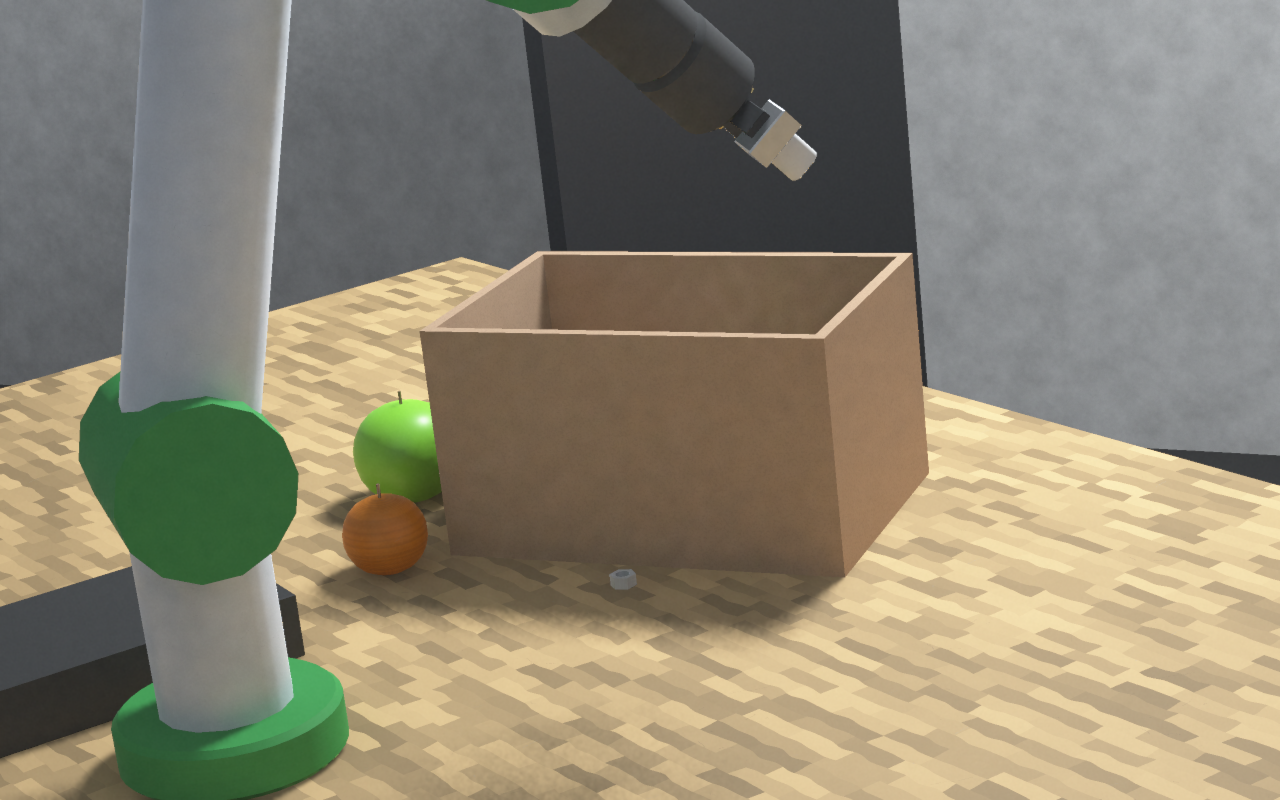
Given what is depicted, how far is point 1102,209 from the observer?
161.39 inches

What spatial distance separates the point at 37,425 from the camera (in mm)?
2292

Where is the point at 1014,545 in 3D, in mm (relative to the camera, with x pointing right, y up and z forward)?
(257, -100, 1791)

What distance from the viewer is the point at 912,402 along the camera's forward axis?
1899 mm

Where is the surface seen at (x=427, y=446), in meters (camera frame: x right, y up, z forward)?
(-0.160, -0.035, 1.963)

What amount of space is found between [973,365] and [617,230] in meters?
1.394

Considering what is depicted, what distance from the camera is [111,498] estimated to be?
1486 millimetres

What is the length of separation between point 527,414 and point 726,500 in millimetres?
154

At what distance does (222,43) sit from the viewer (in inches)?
57.09

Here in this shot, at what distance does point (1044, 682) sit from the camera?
5.186 ft

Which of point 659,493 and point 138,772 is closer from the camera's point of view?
point 138,772

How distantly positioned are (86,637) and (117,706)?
5.3 cm

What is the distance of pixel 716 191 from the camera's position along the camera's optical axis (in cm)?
309.9

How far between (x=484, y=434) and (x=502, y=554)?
9.1 cm

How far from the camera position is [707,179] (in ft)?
10.128

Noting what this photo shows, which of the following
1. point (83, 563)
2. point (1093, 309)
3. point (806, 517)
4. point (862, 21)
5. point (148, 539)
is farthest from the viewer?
point (1093, 309)

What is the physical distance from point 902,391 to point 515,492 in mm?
287

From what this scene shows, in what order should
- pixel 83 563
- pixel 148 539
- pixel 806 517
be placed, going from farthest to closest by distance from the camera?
pixel 83 563, pixel 806 517, pixel 148 539

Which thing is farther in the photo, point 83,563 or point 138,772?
point 83,563

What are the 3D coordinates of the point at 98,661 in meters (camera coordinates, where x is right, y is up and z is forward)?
(-0.344, -0.166, 1.660)

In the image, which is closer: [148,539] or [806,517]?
[148,539]

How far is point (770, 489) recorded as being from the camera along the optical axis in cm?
176.9

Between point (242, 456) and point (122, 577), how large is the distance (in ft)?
1.085
